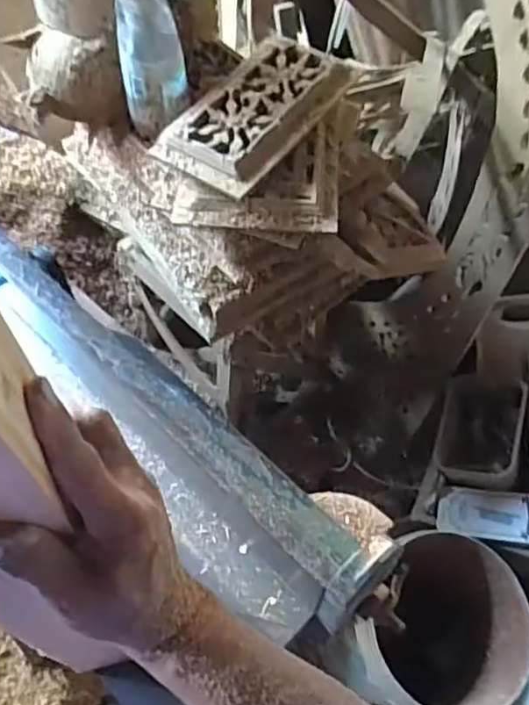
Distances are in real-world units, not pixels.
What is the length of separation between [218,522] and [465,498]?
705mm

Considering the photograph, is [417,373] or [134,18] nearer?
[134,18]

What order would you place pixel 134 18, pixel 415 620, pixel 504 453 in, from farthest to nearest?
pixel 504 453
pixel 415 620
pixel 134 18

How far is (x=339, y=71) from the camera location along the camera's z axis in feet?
2.845

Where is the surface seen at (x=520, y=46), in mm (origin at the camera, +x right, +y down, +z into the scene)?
(408, -484, 971)

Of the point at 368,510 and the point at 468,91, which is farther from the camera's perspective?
the point at 468,91

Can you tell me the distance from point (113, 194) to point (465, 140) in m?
0.713

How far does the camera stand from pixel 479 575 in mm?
1138

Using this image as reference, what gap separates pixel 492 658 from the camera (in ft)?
3.587

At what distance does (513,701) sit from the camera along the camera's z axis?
0.971 metres

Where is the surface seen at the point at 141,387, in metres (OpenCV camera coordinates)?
(-0.129, 0.037, 0.639)

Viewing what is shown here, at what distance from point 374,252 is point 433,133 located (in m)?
0.662

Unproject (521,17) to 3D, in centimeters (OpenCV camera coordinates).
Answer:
(40.1, -52.0, 95.5)

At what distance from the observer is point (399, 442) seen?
1.498m

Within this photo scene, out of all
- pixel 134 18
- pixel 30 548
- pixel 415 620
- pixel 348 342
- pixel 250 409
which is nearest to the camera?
pixel 30 548

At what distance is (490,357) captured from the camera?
1388 millimetres

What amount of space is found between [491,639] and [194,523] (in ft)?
2.535

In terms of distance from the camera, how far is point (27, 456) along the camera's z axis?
0.249 metres

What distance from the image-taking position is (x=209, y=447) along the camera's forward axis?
0.602 meters

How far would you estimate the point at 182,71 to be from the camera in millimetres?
830

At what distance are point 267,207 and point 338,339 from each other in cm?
81.4

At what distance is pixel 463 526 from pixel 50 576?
1016mm

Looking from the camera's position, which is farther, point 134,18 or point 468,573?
point 468,573
